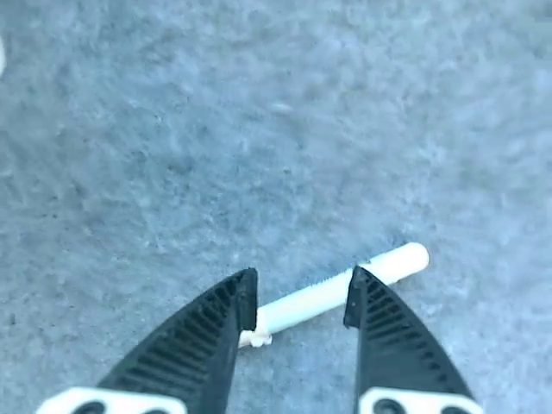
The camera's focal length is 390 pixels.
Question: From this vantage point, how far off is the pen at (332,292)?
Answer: 0.154m

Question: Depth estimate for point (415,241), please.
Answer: 0.158m

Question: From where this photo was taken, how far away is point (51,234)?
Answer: 0.180m

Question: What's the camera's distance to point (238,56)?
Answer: 0.160m

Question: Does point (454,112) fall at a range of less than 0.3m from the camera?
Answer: Yes

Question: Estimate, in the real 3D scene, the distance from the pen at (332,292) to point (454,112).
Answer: 0.085m

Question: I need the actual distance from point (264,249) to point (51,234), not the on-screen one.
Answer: 0.100m

